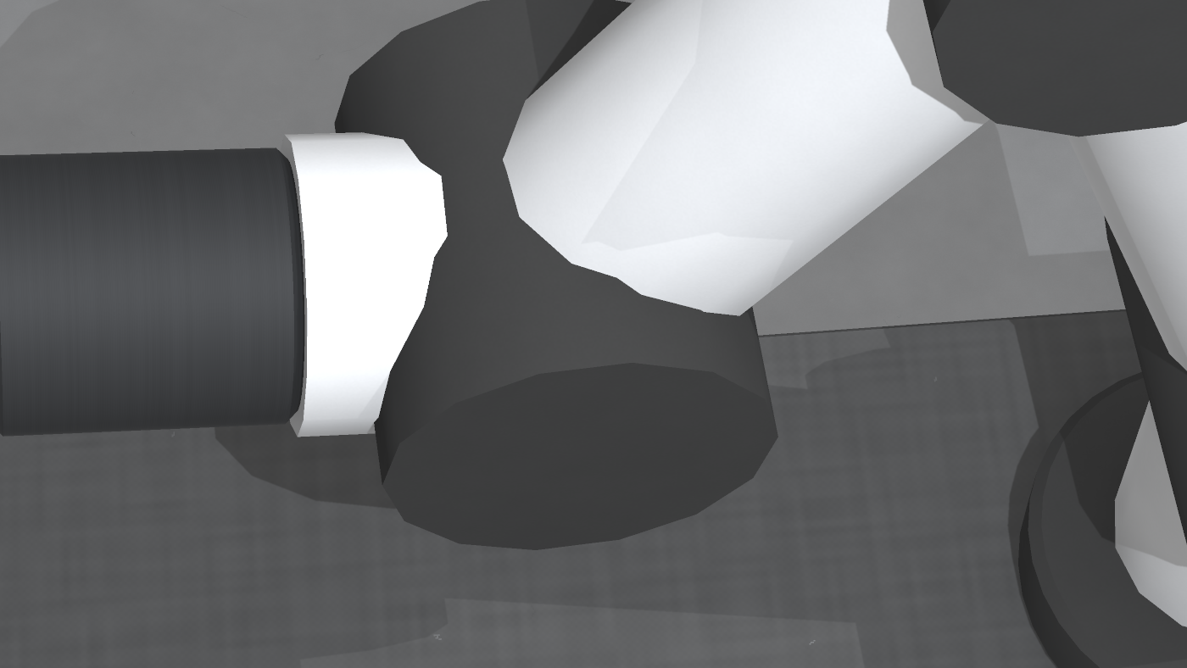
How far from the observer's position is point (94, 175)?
84.7 centimetres

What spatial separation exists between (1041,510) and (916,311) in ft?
3.216

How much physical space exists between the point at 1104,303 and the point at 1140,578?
3.335 ft

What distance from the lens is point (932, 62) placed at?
2.509 feet

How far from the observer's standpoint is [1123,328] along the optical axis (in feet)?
3.950

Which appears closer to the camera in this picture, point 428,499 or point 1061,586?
point 428,499

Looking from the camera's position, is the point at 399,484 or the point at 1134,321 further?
the point at 1134,321

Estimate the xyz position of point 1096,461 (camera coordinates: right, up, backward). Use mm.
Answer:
(173, -44, -1138)

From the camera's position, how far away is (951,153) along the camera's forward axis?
2.163 m

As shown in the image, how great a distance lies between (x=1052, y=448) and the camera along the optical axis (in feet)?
3.751

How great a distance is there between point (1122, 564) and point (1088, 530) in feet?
0.055

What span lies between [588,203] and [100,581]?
38.4 cm

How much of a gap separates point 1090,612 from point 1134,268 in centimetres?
21.7

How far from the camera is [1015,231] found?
2135 mm

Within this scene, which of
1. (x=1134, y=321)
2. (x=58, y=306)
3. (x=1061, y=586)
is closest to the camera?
(x=58, y=306)

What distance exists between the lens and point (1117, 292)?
6.936 ft

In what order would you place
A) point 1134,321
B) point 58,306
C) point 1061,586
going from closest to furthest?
point 58,306 → point 1134,321 → point 1061,586

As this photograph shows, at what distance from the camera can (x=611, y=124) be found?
0.816m

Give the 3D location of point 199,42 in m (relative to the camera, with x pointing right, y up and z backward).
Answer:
(-0.261, 0.193, -2.197)

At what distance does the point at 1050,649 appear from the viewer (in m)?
1.133

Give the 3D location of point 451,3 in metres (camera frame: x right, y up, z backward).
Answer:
(-0.095, 0.221, -2.215)

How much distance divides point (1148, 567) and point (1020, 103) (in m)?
0.377

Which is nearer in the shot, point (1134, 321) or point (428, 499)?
point (428, 499)
